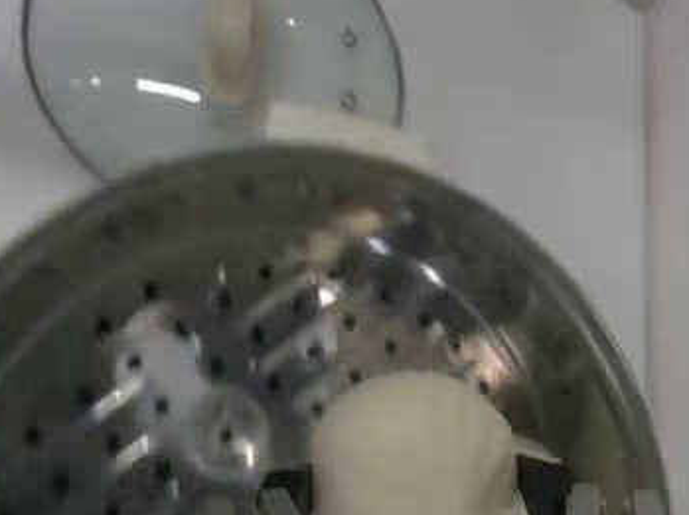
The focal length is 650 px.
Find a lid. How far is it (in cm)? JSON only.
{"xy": [145, 22], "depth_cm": 49.8}
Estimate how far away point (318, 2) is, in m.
0.549
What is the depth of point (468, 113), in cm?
57.0
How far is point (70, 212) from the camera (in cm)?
23.1
